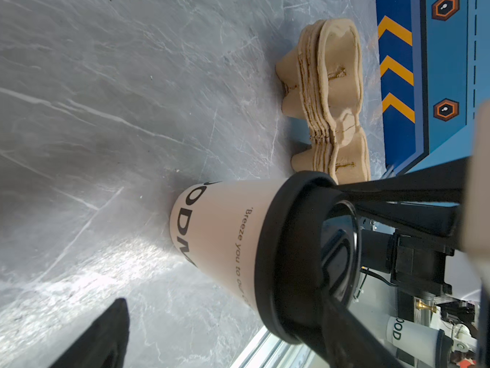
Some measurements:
Q: How far does the hand need to go straight ahead to be even with the cup near column 227, row 230?
A: about 4.8 cm
